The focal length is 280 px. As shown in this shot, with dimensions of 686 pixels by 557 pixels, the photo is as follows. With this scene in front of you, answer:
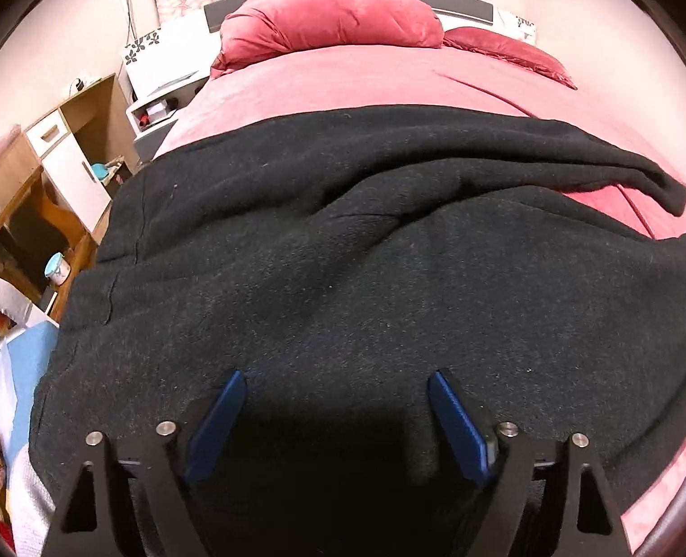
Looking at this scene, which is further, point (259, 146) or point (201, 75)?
point (201, 75)

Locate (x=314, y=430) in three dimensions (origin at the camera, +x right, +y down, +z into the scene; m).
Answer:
(-0.012, 0.063, 0.101)

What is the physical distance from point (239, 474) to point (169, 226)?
0.163 meters

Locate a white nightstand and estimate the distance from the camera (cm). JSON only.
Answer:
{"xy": [158, 112], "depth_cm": 108.3}

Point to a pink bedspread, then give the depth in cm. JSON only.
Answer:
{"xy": [361, 81], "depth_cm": 36.8}

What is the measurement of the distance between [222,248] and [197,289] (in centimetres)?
3.1

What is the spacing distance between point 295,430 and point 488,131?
0.221 metres

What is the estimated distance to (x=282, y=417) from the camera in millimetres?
104

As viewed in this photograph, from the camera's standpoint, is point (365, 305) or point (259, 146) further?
point (259, 146)

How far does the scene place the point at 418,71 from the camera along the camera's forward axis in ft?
1.366

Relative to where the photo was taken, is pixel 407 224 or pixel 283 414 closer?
pixel 283 414

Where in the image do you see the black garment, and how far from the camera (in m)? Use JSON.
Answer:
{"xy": [338, 251], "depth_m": 0.139}

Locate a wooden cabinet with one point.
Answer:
[73, 161]

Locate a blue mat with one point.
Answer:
(28, 355)

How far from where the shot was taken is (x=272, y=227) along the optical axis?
0.516 ft

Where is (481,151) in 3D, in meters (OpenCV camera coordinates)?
(0.098, -0.091, 0.162)

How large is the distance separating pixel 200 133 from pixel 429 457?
1.424 feet

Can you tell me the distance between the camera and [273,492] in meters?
0.087

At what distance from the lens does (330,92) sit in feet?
1.109

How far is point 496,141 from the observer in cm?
15.9

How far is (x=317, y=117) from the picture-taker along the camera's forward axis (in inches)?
7.81

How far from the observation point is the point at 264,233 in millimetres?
154
